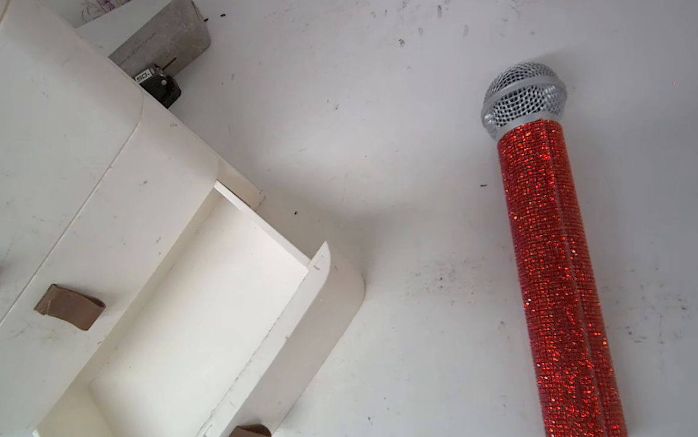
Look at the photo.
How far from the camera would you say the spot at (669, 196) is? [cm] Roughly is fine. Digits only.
28
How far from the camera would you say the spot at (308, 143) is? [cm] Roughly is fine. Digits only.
38
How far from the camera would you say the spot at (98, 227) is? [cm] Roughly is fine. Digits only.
24
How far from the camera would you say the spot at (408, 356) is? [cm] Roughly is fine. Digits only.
29
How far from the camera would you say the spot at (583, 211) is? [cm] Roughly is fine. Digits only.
29
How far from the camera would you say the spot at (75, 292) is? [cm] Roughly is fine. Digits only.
24
